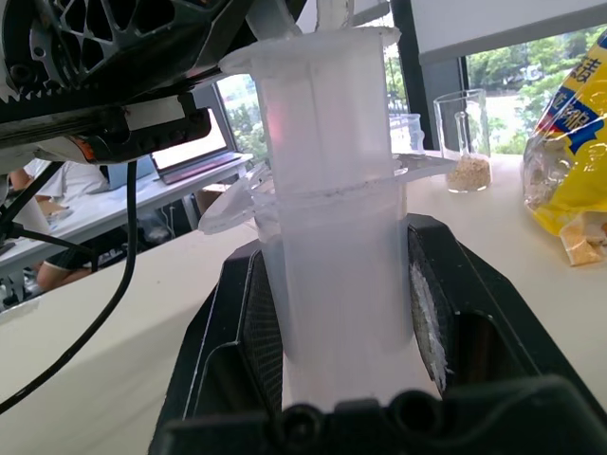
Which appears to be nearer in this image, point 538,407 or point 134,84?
point 538,407

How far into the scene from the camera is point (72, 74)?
0.295ft

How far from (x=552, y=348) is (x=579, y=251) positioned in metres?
0.260

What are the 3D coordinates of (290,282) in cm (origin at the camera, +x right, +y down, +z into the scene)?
(-0.2, 1.2, 7.8)

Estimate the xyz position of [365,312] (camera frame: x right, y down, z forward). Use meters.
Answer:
(0.014, 0.018, 0.080)

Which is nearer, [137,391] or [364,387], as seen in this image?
[364,387]

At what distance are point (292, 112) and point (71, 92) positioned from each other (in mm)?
60

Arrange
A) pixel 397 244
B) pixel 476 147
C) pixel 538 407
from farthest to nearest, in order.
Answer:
pixel 476 147
pixel 397 244
pixel 538 407

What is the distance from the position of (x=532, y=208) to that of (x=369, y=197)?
295mm

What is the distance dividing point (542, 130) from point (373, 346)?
0.305 metres

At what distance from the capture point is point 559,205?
27.9 centimetres

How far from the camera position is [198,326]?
0.066m

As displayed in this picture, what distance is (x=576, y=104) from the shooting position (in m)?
0.269

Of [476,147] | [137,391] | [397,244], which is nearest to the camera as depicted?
[397,244]

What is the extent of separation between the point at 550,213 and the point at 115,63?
317 millimetres

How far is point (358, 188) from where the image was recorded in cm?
7.2

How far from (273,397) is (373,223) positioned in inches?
1.50

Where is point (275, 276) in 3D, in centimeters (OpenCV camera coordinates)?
(-0.5, 1.0, 7.9)

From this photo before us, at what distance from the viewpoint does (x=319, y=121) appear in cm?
7.0

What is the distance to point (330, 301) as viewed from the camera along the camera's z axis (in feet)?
0.256

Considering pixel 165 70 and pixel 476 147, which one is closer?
pixel 165 70

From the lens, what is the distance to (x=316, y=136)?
7.0 cm

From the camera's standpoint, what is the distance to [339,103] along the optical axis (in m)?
0.069
